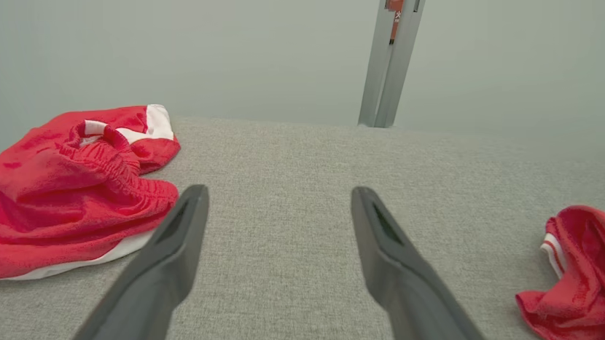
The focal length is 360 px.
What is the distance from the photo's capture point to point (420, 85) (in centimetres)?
74.3

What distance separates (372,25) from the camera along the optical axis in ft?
2.228

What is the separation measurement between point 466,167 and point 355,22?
0.410 m

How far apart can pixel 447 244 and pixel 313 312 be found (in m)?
0.120

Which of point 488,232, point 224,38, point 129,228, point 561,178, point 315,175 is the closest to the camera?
point 129,228

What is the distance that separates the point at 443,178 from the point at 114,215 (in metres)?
0.288

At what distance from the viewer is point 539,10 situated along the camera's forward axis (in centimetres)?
67.3

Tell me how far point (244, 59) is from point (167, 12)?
16.7 centimetres

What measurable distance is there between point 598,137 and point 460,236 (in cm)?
75.4

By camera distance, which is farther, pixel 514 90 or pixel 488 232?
pixel 514 90

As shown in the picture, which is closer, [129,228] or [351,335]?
[351,335]

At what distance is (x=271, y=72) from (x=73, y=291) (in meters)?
0.583

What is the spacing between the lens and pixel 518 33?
0.694 meters

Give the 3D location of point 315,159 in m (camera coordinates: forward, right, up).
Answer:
(0.364, 0.014, 0.011)

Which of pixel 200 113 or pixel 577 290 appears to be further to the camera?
pixel 200 113

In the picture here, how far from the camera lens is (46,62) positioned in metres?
0.684

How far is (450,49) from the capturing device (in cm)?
70.6

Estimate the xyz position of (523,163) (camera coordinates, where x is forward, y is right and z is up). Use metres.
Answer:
(0.395, 0.234, 0.007)

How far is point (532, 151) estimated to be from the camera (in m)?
0.430

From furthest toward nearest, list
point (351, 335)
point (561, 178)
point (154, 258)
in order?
point (561, 178) > point (351, 335) > point (154, 258)

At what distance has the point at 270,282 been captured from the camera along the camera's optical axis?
0.227 metres

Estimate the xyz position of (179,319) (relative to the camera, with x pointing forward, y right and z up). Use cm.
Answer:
(19.9, -7.1, -8.8)

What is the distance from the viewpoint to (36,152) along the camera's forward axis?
0.931 feet
